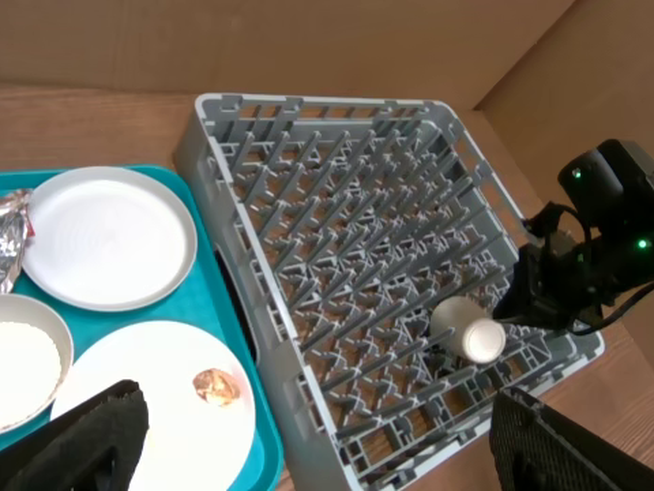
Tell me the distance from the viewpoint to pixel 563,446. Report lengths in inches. About 2.7in from the camera.
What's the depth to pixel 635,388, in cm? It's roughly 81.8cm from the lens.
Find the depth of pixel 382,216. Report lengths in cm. Maybe 70.8cm.
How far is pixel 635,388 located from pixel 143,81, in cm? That's roughly 98.8cm.
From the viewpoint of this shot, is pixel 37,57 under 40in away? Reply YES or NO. YES.
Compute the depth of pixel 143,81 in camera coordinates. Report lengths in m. Depth: 0.627m.
